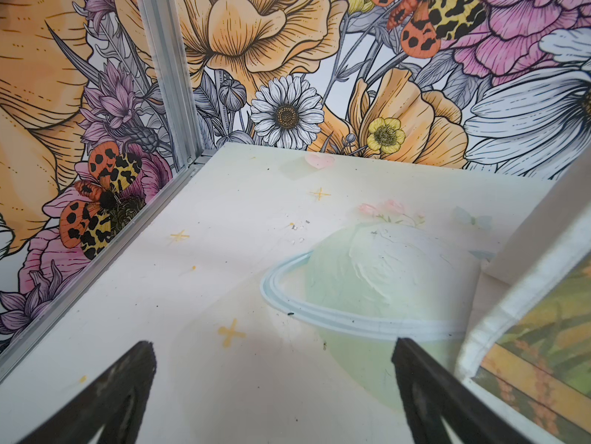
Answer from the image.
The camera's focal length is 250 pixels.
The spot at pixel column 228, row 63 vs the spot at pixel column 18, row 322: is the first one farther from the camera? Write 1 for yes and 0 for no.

1

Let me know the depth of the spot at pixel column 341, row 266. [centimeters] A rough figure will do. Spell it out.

Twenty-six centimetres.

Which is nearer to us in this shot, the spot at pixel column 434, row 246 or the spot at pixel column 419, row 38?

The spot at pixel column 434, row 246.

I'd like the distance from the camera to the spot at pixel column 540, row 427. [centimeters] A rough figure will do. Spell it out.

Seventeen centimetres.

